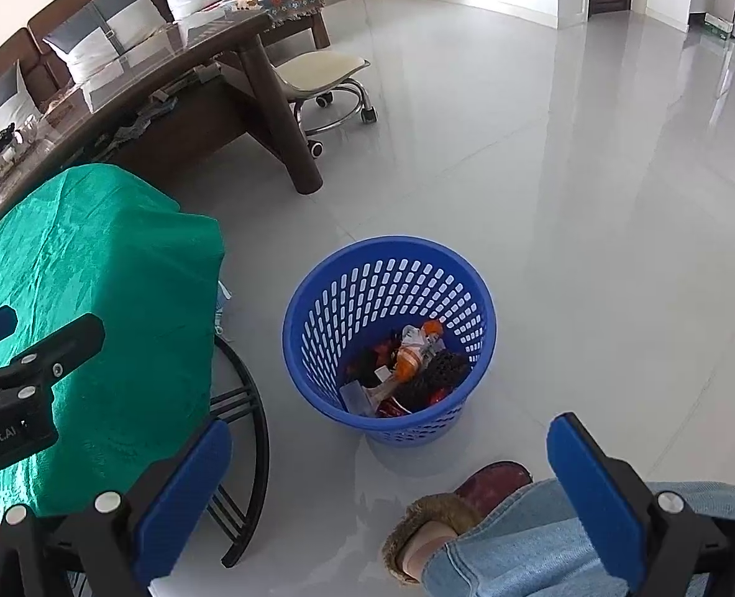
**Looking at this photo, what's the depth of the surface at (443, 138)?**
101.5 cm

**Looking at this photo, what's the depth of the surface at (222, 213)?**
100.1 cm

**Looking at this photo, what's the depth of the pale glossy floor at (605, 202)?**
80.3 cm

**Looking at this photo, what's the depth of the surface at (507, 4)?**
159.3 cm

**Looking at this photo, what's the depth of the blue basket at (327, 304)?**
54.1 cm

